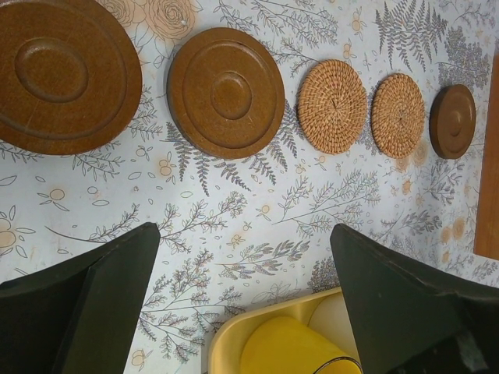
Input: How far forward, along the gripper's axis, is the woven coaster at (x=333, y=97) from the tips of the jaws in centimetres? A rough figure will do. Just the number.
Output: 20
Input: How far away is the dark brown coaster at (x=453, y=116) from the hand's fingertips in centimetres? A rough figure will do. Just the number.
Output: 44
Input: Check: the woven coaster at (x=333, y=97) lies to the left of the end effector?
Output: No.
